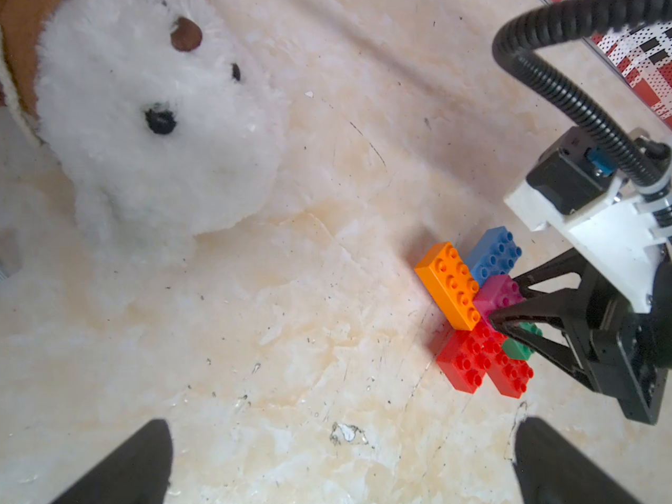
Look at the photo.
(1) Which direction, left or right, aligns the end effector with the orange brick seen at (444, 273)?
Solution: Right for the orange brick seen at (444, 273).
(2) Compute the distance along the gripper's forward axis from the finger tips to the orange brick seen at (444, 273). (in inches)
Solution: It's 7.1 inches.
